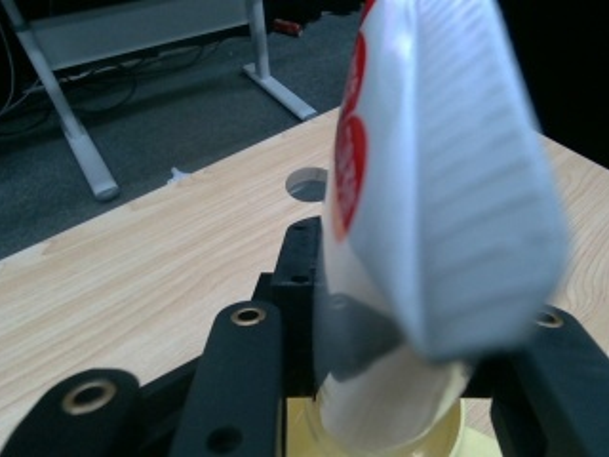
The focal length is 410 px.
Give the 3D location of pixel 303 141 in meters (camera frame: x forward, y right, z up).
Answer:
(0.439, 0.000, 0.092)

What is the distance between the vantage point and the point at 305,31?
2128 mm

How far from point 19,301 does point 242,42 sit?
1.958 m

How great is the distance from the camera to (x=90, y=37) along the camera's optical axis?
137.0 cm

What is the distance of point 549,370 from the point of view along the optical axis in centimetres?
6.0

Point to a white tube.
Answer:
[442, 181]

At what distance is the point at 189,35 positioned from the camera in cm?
153.1

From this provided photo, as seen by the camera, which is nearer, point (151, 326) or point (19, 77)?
point (151, 326)

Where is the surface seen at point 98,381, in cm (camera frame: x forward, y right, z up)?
(6.3, -3.1, -2.3)

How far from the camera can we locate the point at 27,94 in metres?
1.622

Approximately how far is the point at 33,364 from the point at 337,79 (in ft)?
5.672

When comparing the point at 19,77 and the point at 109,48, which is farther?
the point at 19,77

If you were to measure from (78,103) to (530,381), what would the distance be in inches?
75.79

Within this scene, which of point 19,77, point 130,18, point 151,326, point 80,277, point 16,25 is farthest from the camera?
point 19,77

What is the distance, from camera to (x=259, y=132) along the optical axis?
1.532 meters

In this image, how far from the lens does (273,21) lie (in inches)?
82.42

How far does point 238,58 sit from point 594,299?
74.56 inches

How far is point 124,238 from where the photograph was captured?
356 mm
